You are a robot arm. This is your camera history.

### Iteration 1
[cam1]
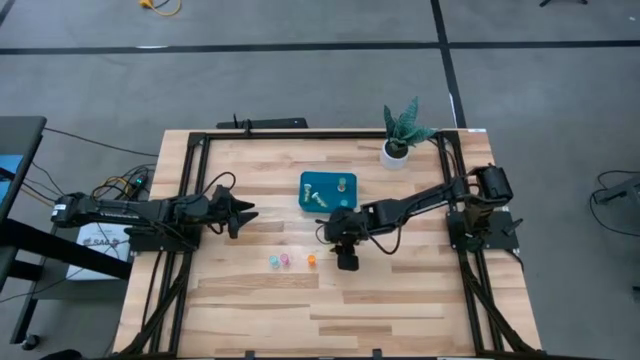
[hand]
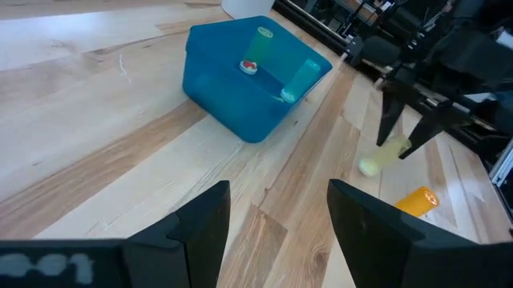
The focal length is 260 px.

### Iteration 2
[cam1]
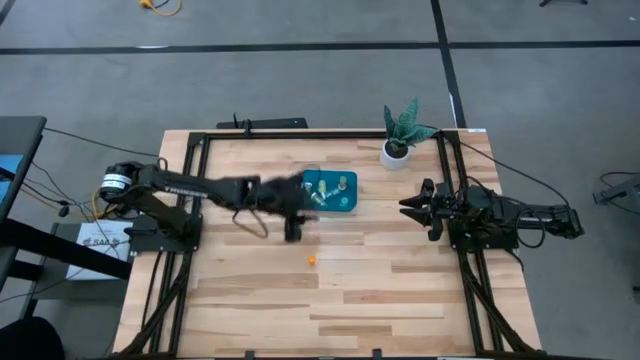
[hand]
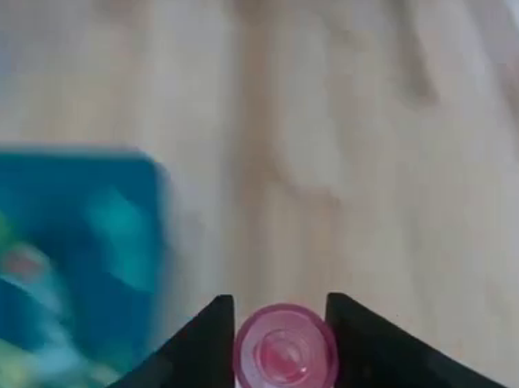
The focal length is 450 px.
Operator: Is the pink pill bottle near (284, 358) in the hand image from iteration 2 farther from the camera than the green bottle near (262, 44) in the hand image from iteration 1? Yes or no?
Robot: no
